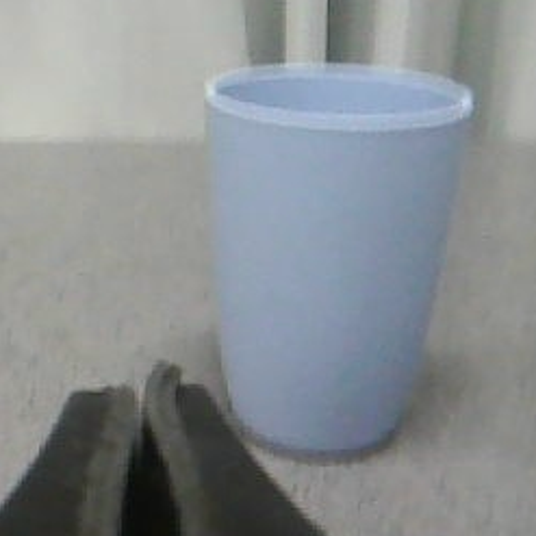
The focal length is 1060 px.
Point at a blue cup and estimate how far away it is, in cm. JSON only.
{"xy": [335, 252], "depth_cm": 29.7}
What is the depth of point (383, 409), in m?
0.325
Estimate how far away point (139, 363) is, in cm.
38.7
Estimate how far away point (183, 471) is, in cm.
9.8
